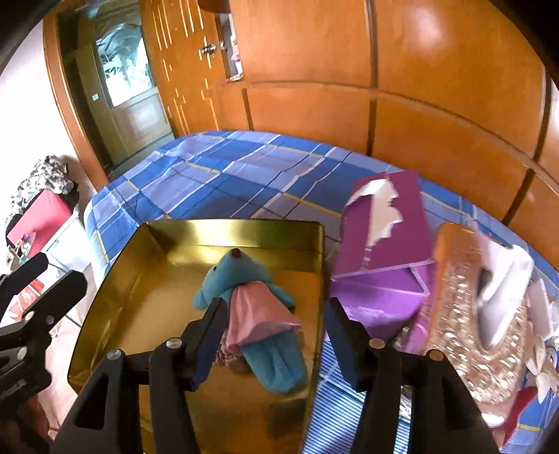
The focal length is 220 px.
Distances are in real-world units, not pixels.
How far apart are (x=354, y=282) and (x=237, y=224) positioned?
19.0 cm

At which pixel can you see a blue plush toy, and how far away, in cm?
[244,290], 18.9 cm

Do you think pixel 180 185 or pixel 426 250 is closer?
pixel 426 250

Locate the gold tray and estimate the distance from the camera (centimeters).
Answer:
[230,231], 28.2 centimeters

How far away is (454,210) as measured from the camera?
0.29 m

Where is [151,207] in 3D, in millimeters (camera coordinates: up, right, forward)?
(81, -273, 416)

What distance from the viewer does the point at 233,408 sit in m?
0.16

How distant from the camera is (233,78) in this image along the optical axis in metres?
0.58

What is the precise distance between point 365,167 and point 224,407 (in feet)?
1.52

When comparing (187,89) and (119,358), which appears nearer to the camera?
(119,358)

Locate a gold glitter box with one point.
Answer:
[468,296]

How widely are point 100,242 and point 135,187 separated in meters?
0.21

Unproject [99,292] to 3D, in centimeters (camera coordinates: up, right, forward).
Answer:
(-6.7, -23.9, 21.5)

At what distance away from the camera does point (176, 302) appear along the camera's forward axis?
258mm

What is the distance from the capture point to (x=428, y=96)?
0.26m

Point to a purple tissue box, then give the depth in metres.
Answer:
(384, 244), 0.106 metres

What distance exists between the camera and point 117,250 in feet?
1.12

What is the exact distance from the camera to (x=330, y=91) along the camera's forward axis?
0.39 metres

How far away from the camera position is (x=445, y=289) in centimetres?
11.6

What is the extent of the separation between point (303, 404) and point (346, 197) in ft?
1.02

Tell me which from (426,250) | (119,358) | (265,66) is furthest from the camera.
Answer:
(265,66)
